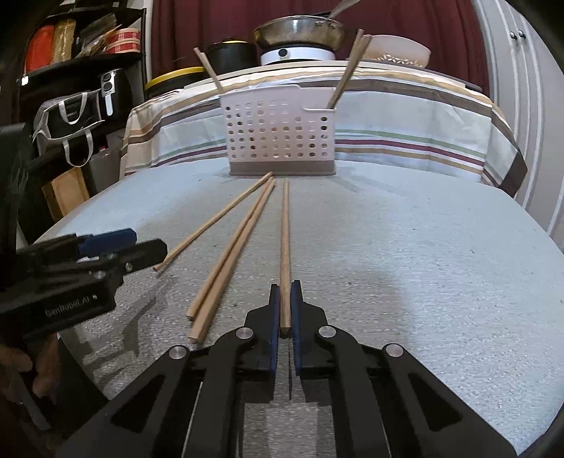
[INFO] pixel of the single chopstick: (213, 221)
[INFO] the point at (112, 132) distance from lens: 70.9 cm
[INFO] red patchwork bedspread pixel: not in view
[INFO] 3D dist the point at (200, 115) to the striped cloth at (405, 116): 54.2 cm
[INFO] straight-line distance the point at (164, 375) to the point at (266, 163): 32.5 cm
